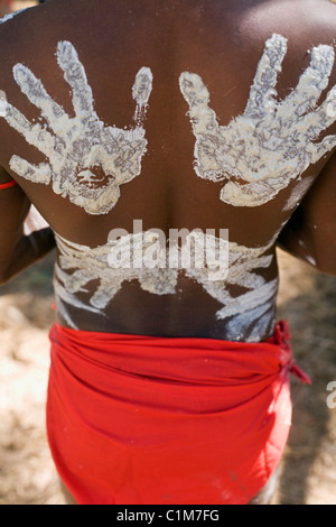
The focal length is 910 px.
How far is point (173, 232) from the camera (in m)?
0.890
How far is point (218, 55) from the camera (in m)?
0.781
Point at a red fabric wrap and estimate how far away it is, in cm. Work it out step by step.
Pixel: (166, 416)
Edge pixels: (47, 418), (289, 416)
Size in pixels = sqrt((289 - 47)^2 + (418 - 416)^2) = 242 px
Physical size: about 26.0 cm
Distance = focal length * physical size / size in pixels = 910 * 26.0 / 242 = 97.8 cm
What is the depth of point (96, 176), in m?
0.842
